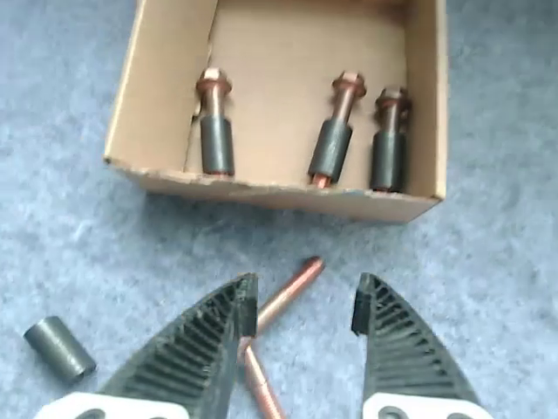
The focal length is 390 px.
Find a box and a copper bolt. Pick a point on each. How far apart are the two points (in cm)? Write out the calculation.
Box: at (282, 50), depth ≈ 25.0 cm
Copper bolt: at (214, 86), depth ≈ 22.7 cm
Offset across the image ≈ 4.9 cm
Depth offset = 25.0 - 22.7 = 2.3 cm
Distance = √(offset across the image² + depth offset²) = √(4.9² + 2.3²) = 5.4 cm
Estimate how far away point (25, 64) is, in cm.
24.8
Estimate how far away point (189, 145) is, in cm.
23.1
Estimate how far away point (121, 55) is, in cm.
25.1
